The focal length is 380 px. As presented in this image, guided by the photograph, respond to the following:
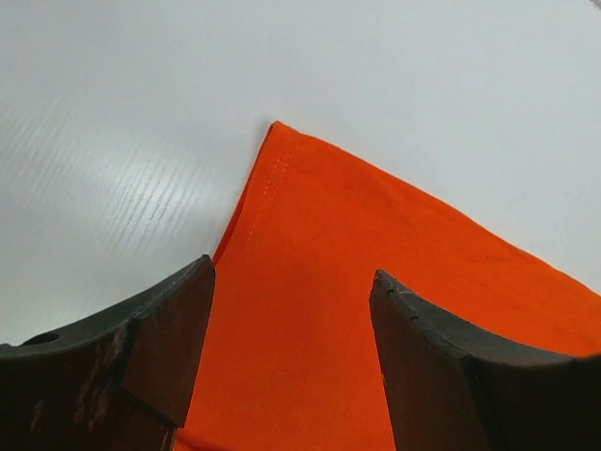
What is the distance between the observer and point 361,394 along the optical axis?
0.817ft

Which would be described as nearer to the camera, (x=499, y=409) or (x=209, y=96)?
(x=499, y=409)

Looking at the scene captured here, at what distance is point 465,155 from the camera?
280mm

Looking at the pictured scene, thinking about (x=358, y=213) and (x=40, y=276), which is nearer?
(x=40, y=276)

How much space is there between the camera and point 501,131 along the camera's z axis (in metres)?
0.290

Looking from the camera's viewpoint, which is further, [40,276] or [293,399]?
[293,399]

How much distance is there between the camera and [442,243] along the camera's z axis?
27.0 centimetres

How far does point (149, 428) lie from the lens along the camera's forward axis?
0.100 meters

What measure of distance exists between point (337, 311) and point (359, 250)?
4.3 cm

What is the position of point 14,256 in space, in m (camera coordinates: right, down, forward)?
(-0.153, 0.016, 0.200)

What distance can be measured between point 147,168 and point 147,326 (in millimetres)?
143

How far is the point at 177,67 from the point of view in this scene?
8.89 inches

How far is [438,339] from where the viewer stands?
80mm

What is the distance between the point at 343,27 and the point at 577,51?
0.210m

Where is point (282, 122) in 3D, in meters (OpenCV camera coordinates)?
(-0.012, -0.066, 0.242)

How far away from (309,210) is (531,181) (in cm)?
18.6

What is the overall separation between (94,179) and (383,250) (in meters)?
0.184

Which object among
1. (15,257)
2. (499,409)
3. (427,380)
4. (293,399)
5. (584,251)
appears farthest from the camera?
(584,251)

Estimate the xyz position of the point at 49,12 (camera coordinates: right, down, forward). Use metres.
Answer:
(-0.139, -0.118, 0.209)

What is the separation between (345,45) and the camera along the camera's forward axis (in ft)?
0.840

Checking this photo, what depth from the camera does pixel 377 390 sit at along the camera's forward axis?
253 millimetres

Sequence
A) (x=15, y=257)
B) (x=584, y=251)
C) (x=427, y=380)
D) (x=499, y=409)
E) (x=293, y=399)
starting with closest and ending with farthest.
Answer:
1. (x=499, y=409)
2. (x=427, y=380)
3. (x=15, y=257)
4. (x=293, y=399)
5. (x=584, y=251)
